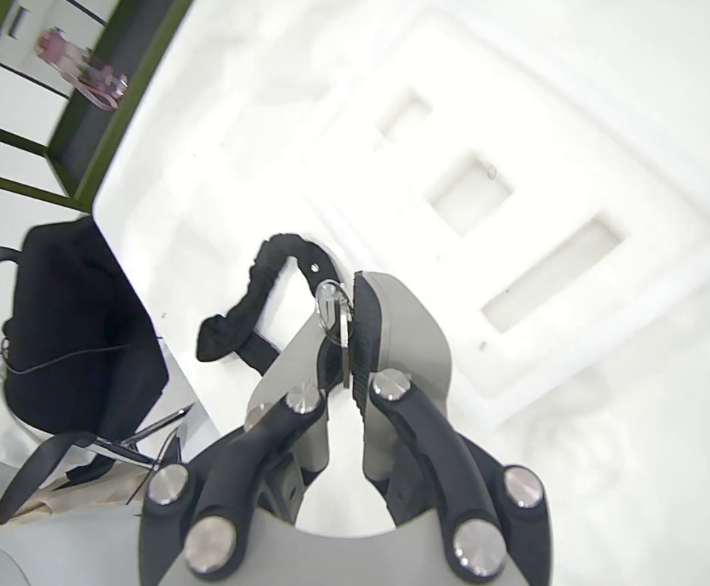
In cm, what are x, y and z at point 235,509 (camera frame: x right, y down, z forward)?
(-2.2, 3.9, 6.2)

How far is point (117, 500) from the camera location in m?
0.801

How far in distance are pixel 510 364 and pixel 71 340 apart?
0.757 metres

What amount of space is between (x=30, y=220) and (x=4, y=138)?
4.246 ft

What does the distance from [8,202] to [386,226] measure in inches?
114.62

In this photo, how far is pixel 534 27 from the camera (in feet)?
0.933

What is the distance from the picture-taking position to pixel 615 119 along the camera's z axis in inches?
9.07

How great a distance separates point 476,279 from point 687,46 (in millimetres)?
226

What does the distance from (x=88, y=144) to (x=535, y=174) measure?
1.195 meters

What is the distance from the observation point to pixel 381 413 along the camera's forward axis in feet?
0.283

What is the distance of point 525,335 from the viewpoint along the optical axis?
0.241 metres

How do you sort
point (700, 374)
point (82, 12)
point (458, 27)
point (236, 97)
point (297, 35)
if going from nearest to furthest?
1. point (700, 374)
2. point (458, 27)
3. point (297, 35)
4. point (236, 97)
5. point (82, 12)

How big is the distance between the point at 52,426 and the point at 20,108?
6.970 ft

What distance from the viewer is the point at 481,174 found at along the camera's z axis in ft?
0.907

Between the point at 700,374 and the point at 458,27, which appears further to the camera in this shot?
the point at 458,27

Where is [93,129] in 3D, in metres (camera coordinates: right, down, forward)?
(-0.740, -0.458, 0.982)

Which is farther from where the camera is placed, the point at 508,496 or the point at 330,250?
the point at 330,250

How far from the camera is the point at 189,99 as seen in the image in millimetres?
501

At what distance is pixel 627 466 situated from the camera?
0.231m

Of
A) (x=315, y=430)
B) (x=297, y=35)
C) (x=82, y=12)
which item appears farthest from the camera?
(x=82, y=12)

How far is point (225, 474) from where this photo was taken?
6.8 cm

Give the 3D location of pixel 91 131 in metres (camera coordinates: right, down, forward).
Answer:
(-0.749, -0.456, 0.985)

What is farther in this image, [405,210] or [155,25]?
[155,25]
